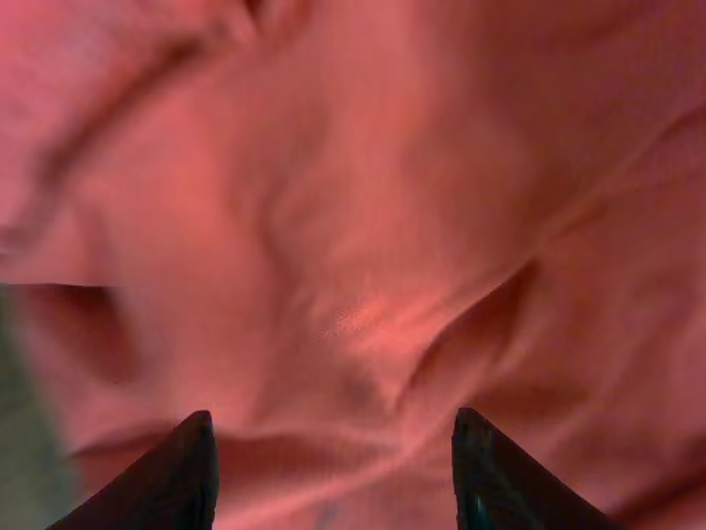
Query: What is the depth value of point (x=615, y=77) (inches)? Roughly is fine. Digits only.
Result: 6
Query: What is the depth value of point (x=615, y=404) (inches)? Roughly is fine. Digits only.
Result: 6
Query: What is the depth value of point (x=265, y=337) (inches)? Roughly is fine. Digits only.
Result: 6
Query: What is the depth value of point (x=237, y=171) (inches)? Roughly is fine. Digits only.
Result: 6
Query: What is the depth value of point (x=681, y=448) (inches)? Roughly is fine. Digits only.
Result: 6
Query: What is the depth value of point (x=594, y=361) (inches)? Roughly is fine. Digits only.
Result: 6
